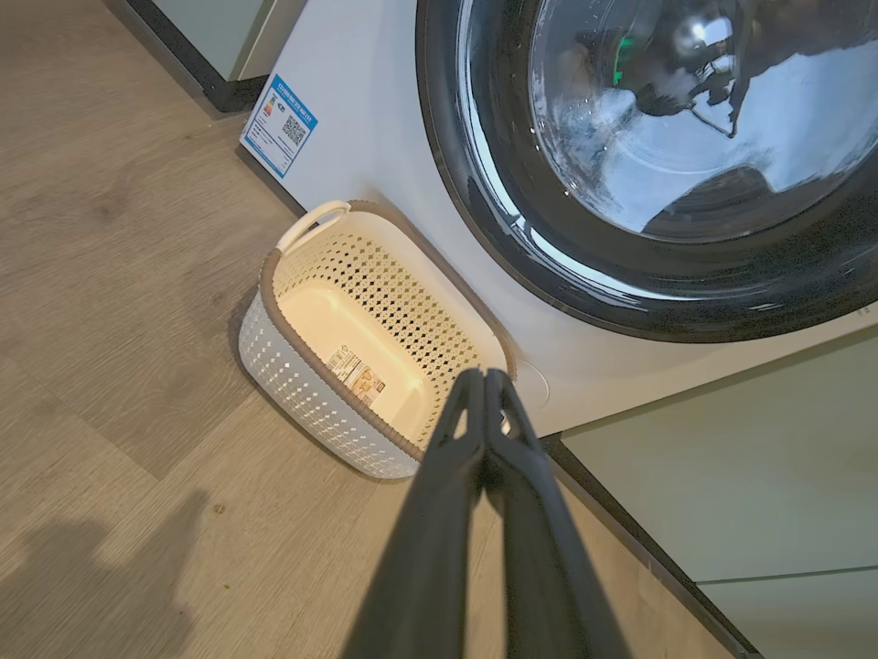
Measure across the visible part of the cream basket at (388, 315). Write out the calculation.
Real size: about 24.9 cm
Edge pixels: (286, 412), (445, 262)
Apparent size = sqrt((445 - 286)^2 + (412 - 262)^2) = 219 px
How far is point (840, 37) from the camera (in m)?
0.323
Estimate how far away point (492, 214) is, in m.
0.466
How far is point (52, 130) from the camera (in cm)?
46.6
